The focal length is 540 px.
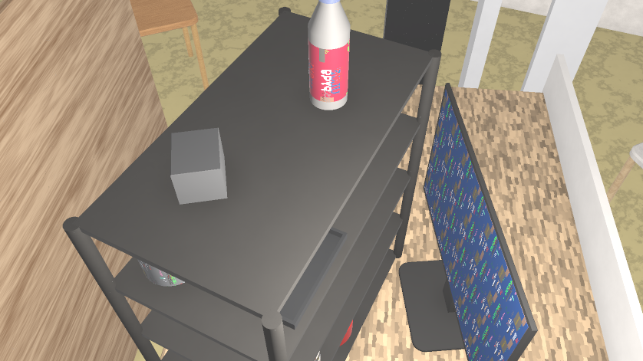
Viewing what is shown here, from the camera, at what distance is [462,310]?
3.464ft

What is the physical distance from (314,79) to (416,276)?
2.195 ft

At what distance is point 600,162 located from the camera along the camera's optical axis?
2455 mm

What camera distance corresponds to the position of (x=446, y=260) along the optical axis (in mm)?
1146

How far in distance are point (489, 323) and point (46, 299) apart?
3.339 ft

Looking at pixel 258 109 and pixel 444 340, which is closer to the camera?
pixel 258 109

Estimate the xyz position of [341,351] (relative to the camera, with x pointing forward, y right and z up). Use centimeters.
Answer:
(114.3, 4.1, -36.0)

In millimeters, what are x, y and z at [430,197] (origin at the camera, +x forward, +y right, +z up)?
(1252, 252, -39)

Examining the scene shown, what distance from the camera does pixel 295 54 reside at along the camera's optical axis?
0.866m

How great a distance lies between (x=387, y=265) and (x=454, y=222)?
0.262 meters

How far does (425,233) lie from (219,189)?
2.628ft

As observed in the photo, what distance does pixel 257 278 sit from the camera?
60.1cm

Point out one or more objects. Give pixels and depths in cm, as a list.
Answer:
- box (198,165): 63.7 cm
- bottle (328,51): 70.4 cm
- monitor (466,262): 101.3 cm

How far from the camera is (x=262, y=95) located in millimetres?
802

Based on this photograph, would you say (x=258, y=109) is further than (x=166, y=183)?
Yes

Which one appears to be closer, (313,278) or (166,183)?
(166,183)

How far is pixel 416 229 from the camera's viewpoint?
4.463 feet

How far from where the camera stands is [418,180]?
146.6 centimetres
